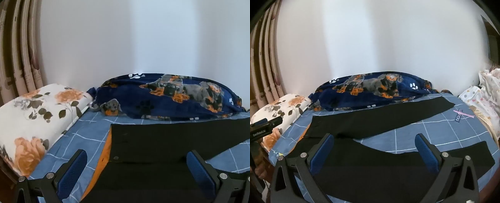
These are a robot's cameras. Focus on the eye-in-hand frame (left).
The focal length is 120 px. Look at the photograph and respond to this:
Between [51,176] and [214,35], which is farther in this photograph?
[214,35]

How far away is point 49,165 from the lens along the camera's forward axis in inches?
12.04

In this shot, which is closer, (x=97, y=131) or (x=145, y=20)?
(x=97, y=131)

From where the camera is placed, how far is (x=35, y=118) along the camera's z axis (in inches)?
16.84

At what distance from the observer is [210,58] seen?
1.714 feet

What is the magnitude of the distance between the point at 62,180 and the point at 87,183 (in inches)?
10.29

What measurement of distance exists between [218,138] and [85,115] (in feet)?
2.091

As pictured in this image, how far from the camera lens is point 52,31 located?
2.101 feet

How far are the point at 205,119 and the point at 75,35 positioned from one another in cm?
89.1

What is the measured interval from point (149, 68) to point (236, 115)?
601mm

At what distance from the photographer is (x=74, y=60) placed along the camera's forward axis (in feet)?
2.338

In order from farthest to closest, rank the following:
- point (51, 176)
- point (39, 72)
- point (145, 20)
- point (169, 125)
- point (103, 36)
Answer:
point (39, 72), point (103, 36), point (145, 20), point (169, 125), point (51, 176)

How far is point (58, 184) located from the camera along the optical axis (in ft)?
0.179

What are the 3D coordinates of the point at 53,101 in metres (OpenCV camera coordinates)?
(-0.389, -0.013, 0.563)

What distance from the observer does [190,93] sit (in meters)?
0.484

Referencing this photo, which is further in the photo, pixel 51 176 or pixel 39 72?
pixel 39 72

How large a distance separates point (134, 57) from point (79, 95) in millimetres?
383

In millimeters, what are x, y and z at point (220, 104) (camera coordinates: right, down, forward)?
(468, -3, 442)

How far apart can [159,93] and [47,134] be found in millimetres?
527

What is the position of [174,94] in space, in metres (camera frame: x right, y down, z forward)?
(0.218, -0.033, 0.498)

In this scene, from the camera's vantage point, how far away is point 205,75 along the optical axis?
57.0cm

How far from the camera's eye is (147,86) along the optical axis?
1.833 ft

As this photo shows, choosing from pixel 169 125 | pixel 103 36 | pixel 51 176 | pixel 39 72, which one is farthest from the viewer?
pixel 39 72
